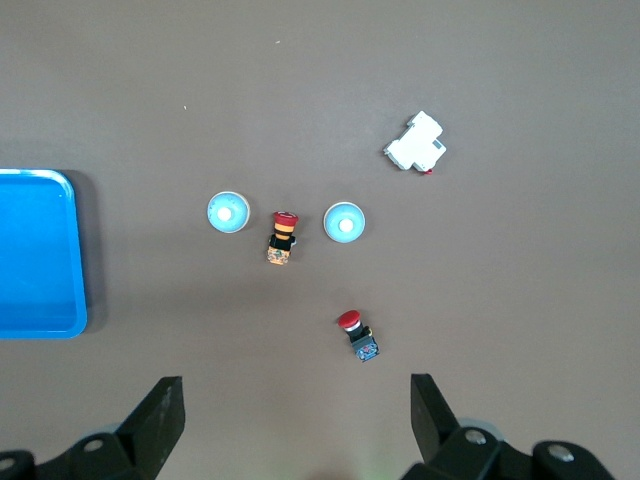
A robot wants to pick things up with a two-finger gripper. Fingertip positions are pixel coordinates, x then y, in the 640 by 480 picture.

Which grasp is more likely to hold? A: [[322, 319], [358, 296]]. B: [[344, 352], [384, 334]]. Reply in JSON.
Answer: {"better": "B", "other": "misses"}

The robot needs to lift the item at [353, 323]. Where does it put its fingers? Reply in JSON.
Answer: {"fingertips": [[344, 341], [374, 324]]}

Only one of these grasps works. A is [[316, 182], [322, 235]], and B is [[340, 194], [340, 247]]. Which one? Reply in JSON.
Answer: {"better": "B", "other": "slips"}

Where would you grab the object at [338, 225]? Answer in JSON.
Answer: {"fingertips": [[320, 234], [366, 208]]}

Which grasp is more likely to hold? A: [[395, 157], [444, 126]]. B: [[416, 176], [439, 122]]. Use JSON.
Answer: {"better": "B", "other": "finger_hits_object"}

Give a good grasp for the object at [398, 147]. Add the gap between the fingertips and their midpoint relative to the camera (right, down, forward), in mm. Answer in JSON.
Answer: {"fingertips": [[400, 120], [438, 163]], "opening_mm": 86, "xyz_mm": [147, -150, 582]}

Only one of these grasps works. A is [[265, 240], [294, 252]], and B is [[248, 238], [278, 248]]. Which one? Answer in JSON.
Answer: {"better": "A", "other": "finger_hits_object"}

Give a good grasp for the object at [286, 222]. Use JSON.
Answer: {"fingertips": [[265, 233], [302, 241]]}

